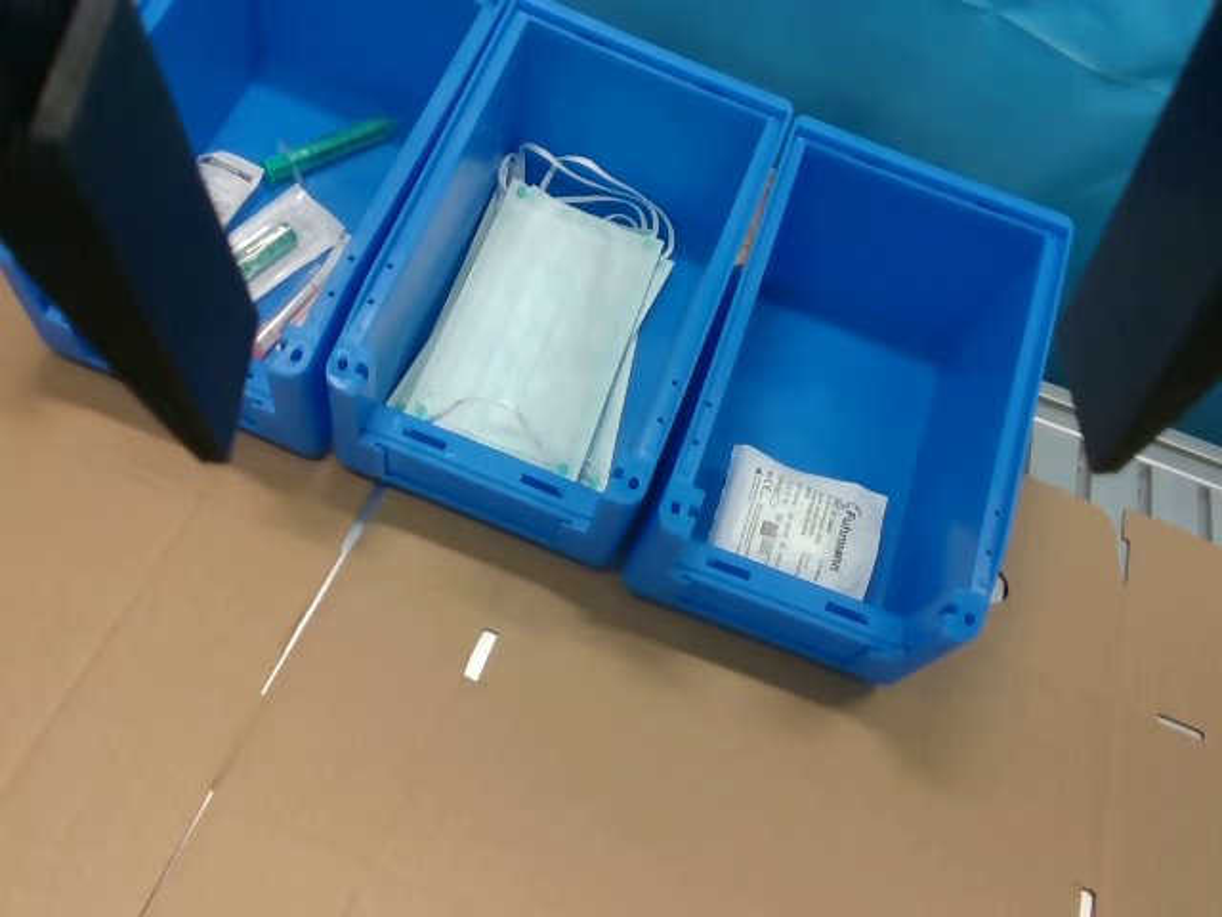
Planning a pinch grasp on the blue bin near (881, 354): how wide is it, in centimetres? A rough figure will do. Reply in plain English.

The blue bin near (881, 354) is roughly 15 centimetres across.

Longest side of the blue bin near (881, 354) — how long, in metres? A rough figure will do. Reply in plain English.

Based on the photo, the length of the blue bin near (881, 354) is estimated at 0.25 metres.

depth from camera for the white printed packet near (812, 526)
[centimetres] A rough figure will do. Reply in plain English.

The white printed packet near (812, 526) is at a depth of 61 centimetres.

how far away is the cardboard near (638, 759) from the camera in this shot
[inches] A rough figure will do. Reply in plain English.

The cardboard near (638, 759) appears at a camera distance of 22 inches.

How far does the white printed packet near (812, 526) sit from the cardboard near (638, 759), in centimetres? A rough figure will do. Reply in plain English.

A string stretched from the cardboard near (638, 759) to the white printed packet near (812, 526) would measure 15 centimetres.

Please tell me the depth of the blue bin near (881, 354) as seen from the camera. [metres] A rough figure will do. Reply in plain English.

The blue bin near (881, 354) appears at a camera distance of 0.69 metres.

